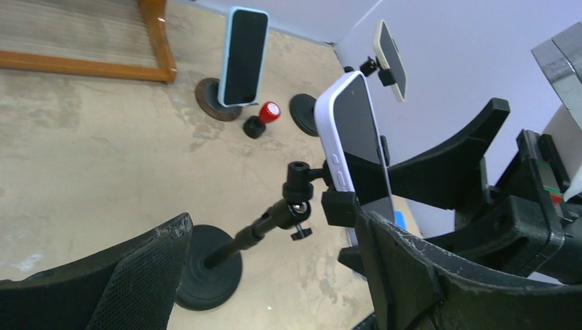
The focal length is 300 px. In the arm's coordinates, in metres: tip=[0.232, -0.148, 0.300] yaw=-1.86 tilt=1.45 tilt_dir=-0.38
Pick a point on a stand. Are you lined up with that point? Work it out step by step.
Stand: at (225, 113)
Where the gripper would land if lowered vertically: (136, 300)
Offset right in the image ≈ 0.059 m
Offset up in the image ≈ 0.318 m
Image right, in the arm's axes = (cos(yaw), sin(yaw)) = (cos(-1.86), sin(-1.86)) = (-0.285, -0.958)
Image up, in the arm's axes = (-sin(yaw), cos(yaw)) = (0.958, -0.285)
Move = offset right · image right + offset up · image up = 0.059 · (-0.285, -0.958) + 0.318 · (0.958, -0.285) = (0.288, -0.147) m
Target = tip + move = (0.232, -0.148) + (0.288, -0.147) = (0.520, -0.295) m
Distance to move = √(0.288² + (-0.147)²) = 0.323 m
Lined up (within 0.02 m)? 0.323 ≥ 0.02, so no
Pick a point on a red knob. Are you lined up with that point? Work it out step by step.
Red knob: at (270, 113)
Where the gripper would land if lowered vertically: (136, 300)
Offset right in the image ≈ 0.115 m
Offset up in the image ≈ 0.302 m
Image right, in the arm's axes = (cos(yaw), sin(yaw)) = (cos(-1.86), sin(-1.86)) = (-0.285, -0.958)
Image up, in the arm's axes = (-sin(yaw), cos(yaw)) = (0.958, -0.285)
Move = offset right · image right + offset up · image up = 0.115 · (-0.285, -0.958) + 0.302 · (0.958, -0.285) = (0.257, -0.196) m
Target = tip + move = (0.232, -0.148) + (0.257, -0.196) = (0.489, -0.344) m
Distance to move = √(0.257² + (-0.196)²) = 0.323 m
Lined up (within 0.02 m)? 0.323 ≥ 0.02, so no
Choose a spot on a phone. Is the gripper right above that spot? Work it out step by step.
Phone: at (247, 22)
Where the gripper would land if lowered vertically: (136, 300)
Offset right in the image ≈ 0.012 m
Offset up in the image ≈ 0.358 m
Image right, in the arm's axes = (cos(yaw), sin(yaw)) = (cos(-1.86), sin(-1.86)) = (-0.285, -0.958)
Image up, in the arm's axes = (-sin(yaw), cos(yaw)) = (0.958, -0.285)
Move = offset right · image right + offset up · image up = 0.012 · (-0.285, -0.958) + 0.358 · (0.958, -0.285) = (0.340, -0.114) m
Target = tip + move = (0.232, -0.148) + (0.340, -0.114) = (0.572, -0.262) m
Distance to move = √(0.340² + (-0.114)²) = 0.359 m
Lined up (within 0.02 m)? 0.359 ≥ 0.02, so no
